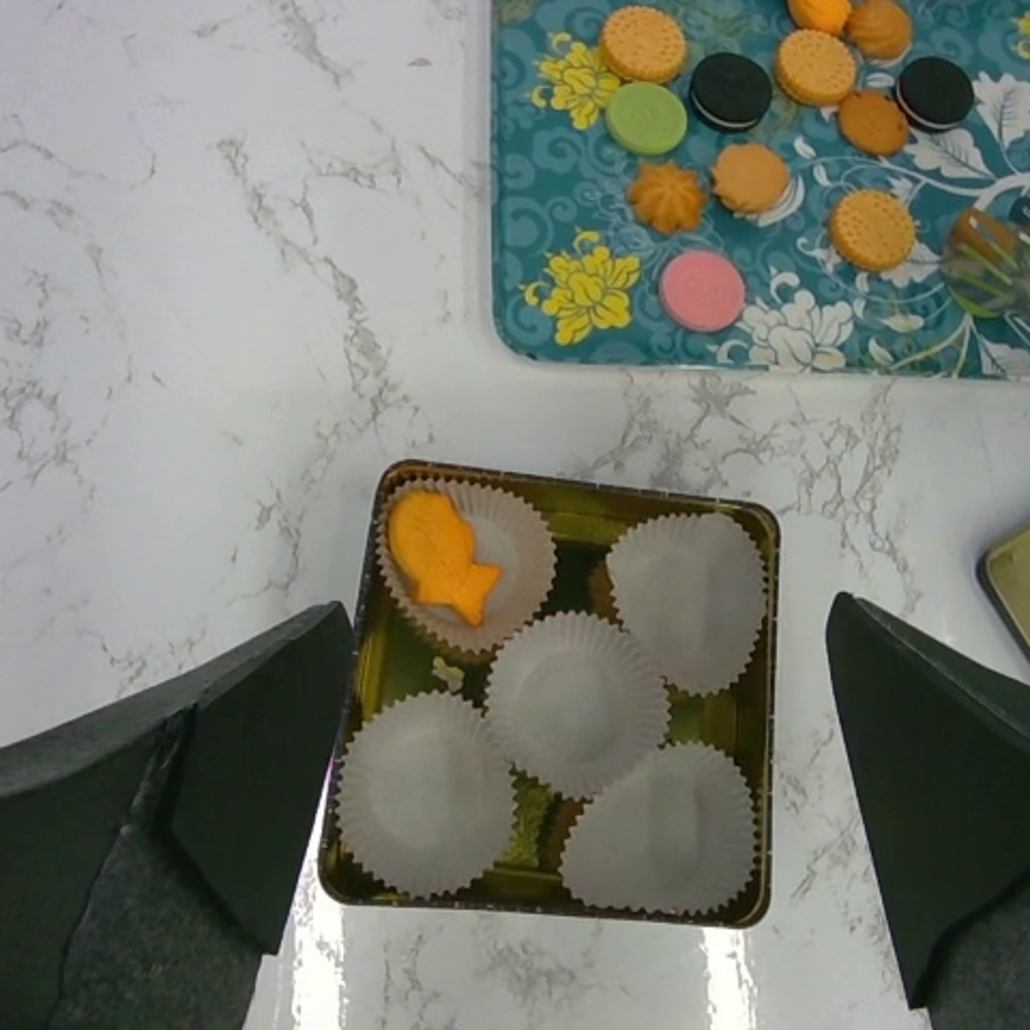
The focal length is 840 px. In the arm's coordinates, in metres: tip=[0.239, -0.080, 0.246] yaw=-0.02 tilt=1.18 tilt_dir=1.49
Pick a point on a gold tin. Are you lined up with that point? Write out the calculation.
Gold tin: pixel (589, 516)
Going straight down, the gripper lands at: (513, 709)
Error right in the picture ~ 0.031 m
Error up in the picture ~ 0.085 m
Picture right, in the arm's axes = (cos(yaw), sin(yaw)) = (cos(-0.02), sin(-0.02)) = (1.000, -0.020)
Picture up, in the arm's axes = (-sin(yaw), cos(yaw)) = (0.020, 1.000)
Move = error right * picture right + error up * picture up = 0.031 * (1.000, -0.020) + 0.085 * (0.020, 1.000) = (0.033, 0.084) m
Target = tip + move = (0.239, -0.080) + (0.033, 0.084) = (0.272, 0.004) m
Distance to move = sqrt(0.033**2 + 0.084**2) = 0.090 m
Lined up (within 0.02 m)? 0.090 >= 0.02, so no
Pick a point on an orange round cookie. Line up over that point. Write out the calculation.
Orange round cookie: pixel (640, 37)
Going straight down, the gripper lands at: (513, 709)
Error right in the picture ~ 0.061 m
Error up in the picture ~ 0.364 m
Picture right, in the arm's axes = (cos(yaw), sin(yaw)) = (cos(-0.02), sin(-0.02)) = (1.000, -0.020)
Picture up, in the arm's axes = (-sin(yaw), cos(yaw)) = (0.020, 1.000)
Move = error right * picture right + error up * picture up = 0.061 * (1.000, -0.020) + 0.364 * (0.020, 1.000) = (0.068, 0.363) m
Target = tip + move = (0.239, -0.080) + (0.068, 0.363) = (0.307, 0.283) m
Distance to move = sqrt(0.068**2 + 0.363**2) = 0.369 m
Lined up before moving (within 0.02 m)? 0.369 >= 0.02, so no
